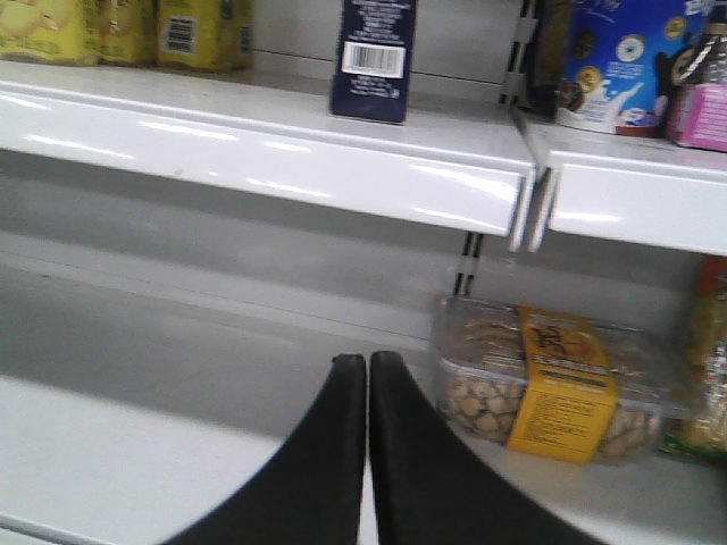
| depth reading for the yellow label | 46.7 cm |
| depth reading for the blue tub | 33.7 cm |
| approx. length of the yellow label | 14.5 cm |
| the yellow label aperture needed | 7.4 cm |
